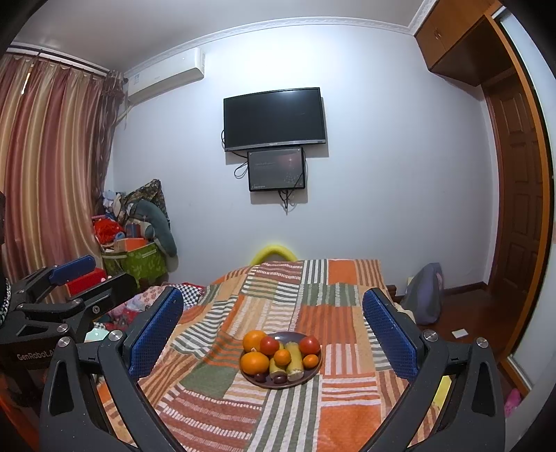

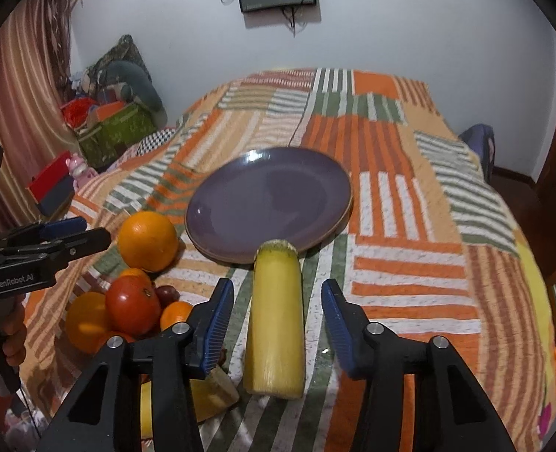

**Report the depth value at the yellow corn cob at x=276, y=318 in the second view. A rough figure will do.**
135mm from the camera.

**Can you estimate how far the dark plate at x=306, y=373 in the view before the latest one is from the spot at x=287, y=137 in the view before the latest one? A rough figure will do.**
Around 1385mm, point to point.

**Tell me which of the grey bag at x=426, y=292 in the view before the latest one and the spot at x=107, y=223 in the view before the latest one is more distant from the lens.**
The spot at x=107, y=223 in the view before the latest one is further.

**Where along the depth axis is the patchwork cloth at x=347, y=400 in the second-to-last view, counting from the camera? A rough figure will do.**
It's roughly 290mm from the lens.

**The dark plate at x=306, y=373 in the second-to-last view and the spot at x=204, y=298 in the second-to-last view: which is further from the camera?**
The spot at x=204, y=298 in the second-to-last view, I'd say.

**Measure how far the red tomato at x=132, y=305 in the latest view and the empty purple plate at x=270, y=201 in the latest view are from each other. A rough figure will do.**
Looks like 179mm.

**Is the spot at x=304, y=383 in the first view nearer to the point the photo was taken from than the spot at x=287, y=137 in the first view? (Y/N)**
Y.

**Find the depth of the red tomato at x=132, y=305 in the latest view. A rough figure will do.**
Roughly 141mm from the viewpoint.

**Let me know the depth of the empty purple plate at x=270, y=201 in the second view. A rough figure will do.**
I'd say 260mm.

